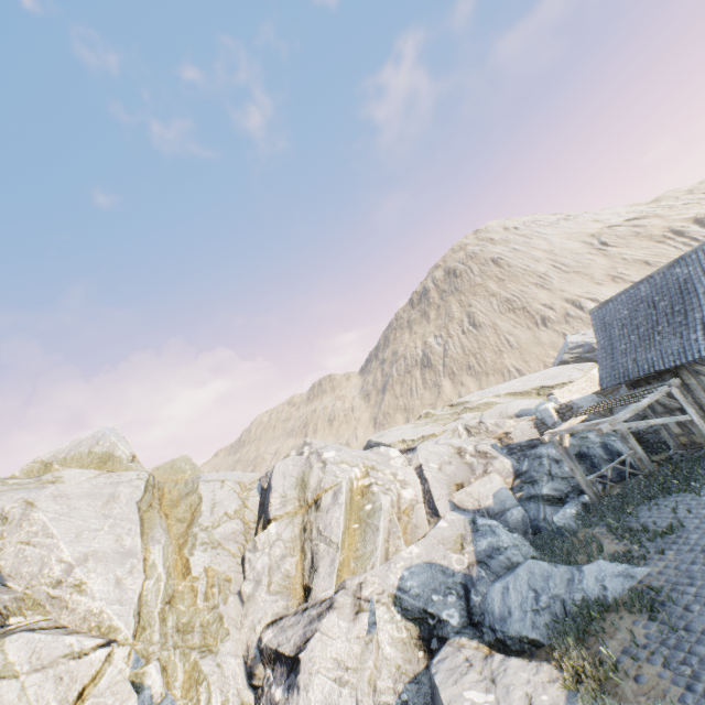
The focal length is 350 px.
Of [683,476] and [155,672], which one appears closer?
[155,672]

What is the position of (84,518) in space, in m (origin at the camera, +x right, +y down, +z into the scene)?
(-9.55, 5.90, 12.55)

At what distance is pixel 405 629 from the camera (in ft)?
32.8

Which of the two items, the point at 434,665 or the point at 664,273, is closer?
the point at 434,665

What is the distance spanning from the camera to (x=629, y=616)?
25.1ft

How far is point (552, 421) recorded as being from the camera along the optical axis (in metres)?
19.2

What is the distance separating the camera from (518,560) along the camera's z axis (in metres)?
10.8

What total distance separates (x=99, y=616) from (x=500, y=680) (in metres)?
10.6

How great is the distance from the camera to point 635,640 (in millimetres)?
6898

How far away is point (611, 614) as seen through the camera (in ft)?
26.1

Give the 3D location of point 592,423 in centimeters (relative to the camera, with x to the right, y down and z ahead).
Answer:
(775, 230, 1141)

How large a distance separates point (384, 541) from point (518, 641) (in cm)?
517

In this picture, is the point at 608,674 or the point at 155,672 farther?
the point at 155,672

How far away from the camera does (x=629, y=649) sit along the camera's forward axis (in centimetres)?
692

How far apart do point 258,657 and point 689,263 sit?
62.9ft

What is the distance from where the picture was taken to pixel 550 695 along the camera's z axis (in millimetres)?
6488

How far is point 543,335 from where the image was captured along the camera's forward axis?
206ft

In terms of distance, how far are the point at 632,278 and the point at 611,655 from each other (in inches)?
2816

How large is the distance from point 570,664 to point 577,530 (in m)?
5.96

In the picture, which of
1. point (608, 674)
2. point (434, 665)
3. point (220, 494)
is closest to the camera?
point (608, 674)

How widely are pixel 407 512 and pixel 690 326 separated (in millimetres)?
12180

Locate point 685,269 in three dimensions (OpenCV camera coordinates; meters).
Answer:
(11.75, -2.93, 12.43)

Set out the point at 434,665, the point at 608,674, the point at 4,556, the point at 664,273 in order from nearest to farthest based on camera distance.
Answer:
the point at 608,674 → the point at 434,665 → the point at 4,556 → the point at 664,273
